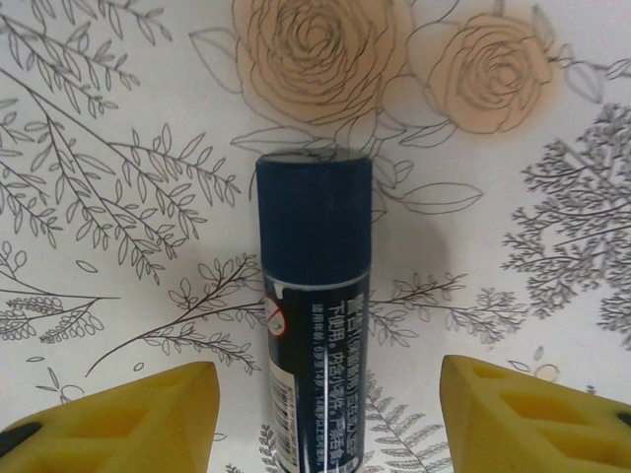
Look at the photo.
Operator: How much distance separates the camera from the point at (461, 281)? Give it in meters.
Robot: 0.107 m.
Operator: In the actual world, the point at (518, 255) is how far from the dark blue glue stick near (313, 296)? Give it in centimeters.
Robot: 6.2 cm.
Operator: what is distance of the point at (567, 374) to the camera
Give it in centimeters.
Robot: 11.8 cm.
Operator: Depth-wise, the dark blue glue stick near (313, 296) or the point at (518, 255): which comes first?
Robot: The dark blue glue stick near (313, 296).
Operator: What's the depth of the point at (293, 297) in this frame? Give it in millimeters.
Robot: 81 mm.
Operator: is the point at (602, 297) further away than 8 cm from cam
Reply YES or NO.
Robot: YES.
